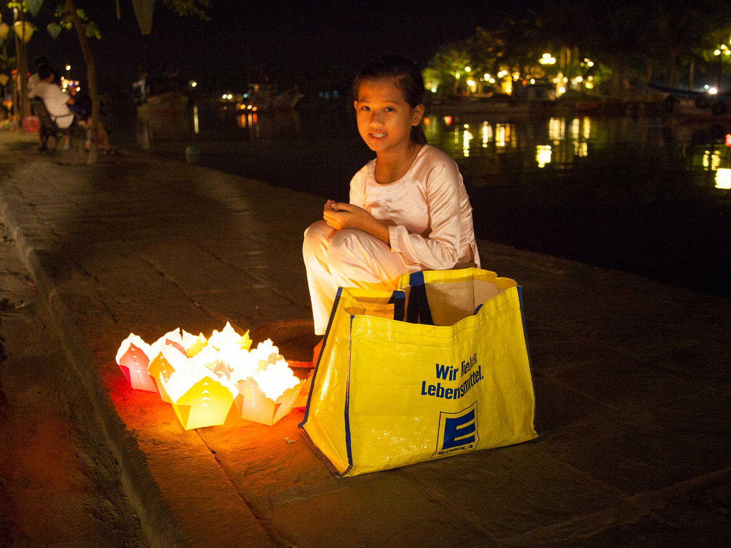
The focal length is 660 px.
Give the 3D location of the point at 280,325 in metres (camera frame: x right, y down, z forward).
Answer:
(-0.44, 0.27, 3.43)

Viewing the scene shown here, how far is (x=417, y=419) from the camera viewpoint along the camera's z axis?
2.04 m

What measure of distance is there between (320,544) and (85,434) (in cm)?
140

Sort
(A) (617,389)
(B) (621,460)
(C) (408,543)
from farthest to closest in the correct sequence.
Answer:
(A) (617,389), (B) (621,460), (C) (408,543)

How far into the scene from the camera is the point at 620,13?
6378 cm

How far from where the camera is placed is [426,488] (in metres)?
2.02

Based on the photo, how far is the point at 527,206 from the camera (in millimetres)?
9065

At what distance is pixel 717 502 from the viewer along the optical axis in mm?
1946

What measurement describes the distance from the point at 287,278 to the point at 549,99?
59.9 metres

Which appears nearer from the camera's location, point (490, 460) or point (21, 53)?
point (490, 460)

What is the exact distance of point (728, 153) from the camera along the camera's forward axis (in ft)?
52.1

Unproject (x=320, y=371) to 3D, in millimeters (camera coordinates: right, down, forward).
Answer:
(-146, 312, 2128)

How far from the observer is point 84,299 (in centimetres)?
396

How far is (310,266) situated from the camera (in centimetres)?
258

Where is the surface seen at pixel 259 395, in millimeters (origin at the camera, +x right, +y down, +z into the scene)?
(-383, 436, 2384)

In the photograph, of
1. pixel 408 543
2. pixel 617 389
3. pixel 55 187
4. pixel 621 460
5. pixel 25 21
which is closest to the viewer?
pixel 408 543

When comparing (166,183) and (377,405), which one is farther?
(166,183)

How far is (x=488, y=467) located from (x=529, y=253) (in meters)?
3.32

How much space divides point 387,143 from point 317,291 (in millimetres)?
635

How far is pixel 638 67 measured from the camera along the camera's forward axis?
236ft

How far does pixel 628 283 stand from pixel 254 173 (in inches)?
382

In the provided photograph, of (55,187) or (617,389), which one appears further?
(55,187)

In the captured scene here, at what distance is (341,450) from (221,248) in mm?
3642
